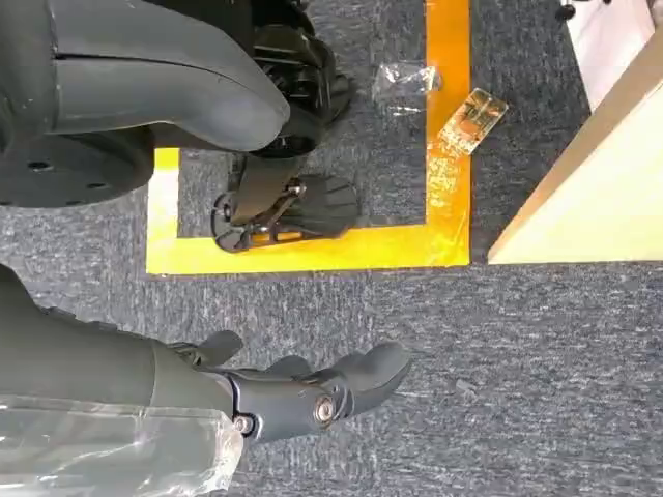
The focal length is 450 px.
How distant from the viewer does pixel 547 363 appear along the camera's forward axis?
0.58 m

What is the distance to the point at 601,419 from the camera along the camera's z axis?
56.6cm

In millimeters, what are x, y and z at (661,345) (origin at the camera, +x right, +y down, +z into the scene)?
(387, 115, 561)

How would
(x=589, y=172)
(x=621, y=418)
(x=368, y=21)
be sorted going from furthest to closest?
(x=368, y=21) → (x=621, y=418) → (x=589, y=172)

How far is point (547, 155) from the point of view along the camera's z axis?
2.006 feet

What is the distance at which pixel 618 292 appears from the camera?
1.888 ft

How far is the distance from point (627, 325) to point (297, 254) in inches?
16.92

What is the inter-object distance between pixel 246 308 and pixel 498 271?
1.203ft

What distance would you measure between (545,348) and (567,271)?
10.0 cm

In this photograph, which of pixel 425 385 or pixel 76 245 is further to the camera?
pixel 76 245

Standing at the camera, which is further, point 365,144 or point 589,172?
point 365,144

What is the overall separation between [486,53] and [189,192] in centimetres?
49.5

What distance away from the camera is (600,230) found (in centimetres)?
35.4

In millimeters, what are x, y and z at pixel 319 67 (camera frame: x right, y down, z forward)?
(-8, -116, 288)

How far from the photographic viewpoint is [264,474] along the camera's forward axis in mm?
654

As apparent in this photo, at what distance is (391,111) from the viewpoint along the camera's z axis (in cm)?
66.6

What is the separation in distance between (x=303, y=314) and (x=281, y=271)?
0.238 feet

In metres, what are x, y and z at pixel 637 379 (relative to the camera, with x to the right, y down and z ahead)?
(0.362, 0.156, 0.562)

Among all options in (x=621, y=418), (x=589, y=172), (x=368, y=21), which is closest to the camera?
(x=589, y=172)

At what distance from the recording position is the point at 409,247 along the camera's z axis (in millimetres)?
640

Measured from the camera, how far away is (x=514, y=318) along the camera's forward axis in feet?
1.97

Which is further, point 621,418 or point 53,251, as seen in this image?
point 53,251

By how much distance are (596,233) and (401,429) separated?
37.4 centimetres
